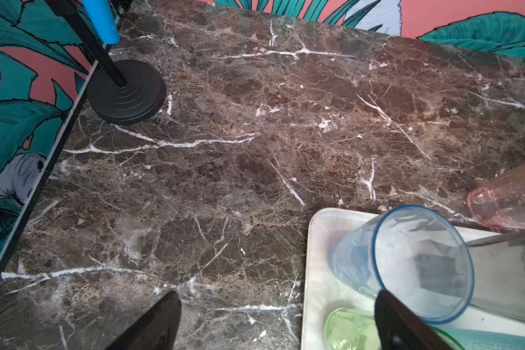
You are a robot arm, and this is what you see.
In end-effector terms, how much left/right and up/down until the tool tip points at the black stand located at 126,85? No need to be exact. Spell it out. nine inches left and three inches up
